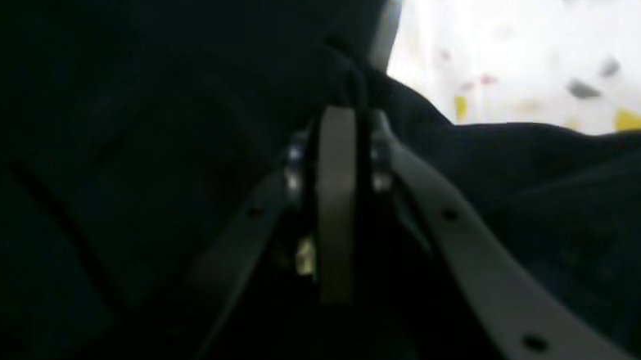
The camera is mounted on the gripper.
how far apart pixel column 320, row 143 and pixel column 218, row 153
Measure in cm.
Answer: 7.7 centimetres
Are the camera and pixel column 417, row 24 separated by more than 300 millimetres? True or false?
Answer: False
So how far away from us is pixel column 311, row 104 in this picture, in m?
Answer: 0.162 metres
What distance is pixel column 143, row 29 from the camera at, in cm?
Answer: 17.3 centimetres
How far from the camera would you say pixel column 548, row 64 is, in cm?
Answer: 16.1 centimetres
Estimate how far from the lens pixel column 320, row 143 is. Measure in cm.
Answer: 10.6 centimetres
